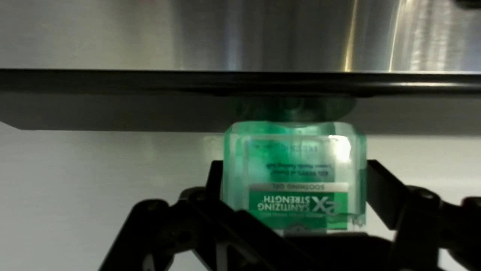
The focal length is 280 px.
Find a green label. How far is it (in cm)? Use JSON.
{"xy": [306, 205], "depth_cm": 12.9}
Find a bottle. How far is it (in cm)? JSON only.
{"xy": [294, 176], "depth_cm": 13.3}
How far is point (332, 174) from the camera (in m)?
0.13
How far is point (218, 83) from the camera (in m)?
0.12
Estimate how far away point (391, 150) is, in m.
0.22
